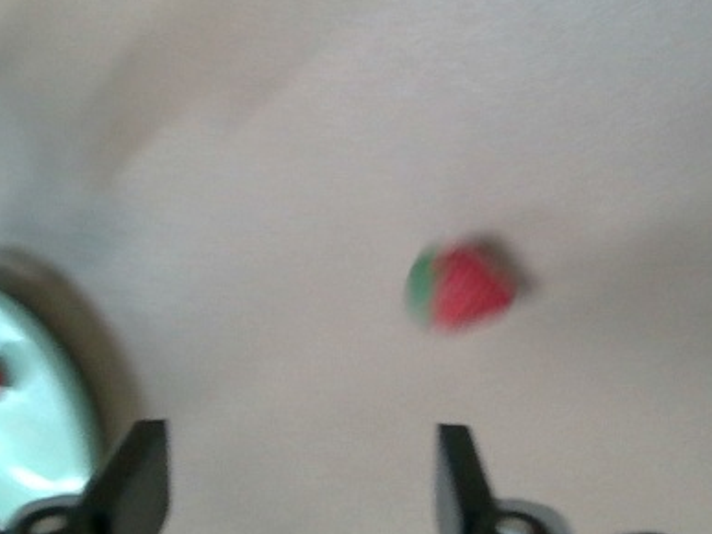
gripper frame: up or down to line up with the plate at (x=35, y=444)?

down

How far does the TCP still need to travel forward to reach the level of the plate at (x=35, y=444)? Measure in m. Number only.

0.333

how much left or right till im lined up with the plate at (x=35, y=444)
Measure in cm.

21.5 left

